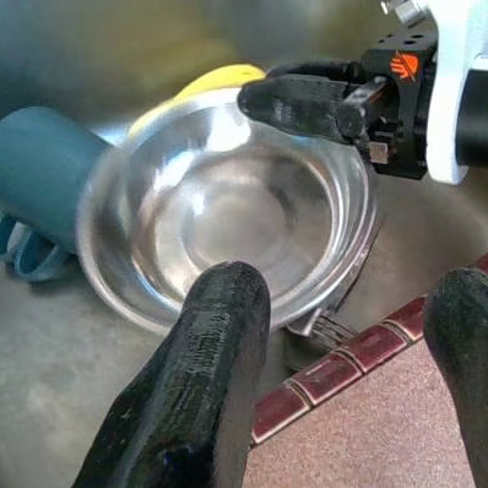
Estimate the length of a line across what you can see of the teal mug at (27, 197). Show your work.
Actual span: about 10.6 cm
Edge pixels: (7, 261), (56, 112)
Apparent span = sqrt((56 - 7)^2 + (261 - 112)^2) = 157 px
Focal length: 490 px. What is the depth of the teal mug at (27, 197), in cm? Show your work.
Depth = focal length * actual span / apparent span = 490 * 10.6 / 157 = 33.1 cm
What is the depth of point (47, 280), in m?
0.342
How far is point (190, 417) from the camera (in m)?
0.060
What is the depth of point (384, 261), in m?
0.361
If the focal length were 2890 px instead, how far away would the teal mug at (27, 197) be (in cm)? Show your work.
Depth = focal length * actual span / apparent span = 2890 * 10.6 / 157 = 195.1 cm
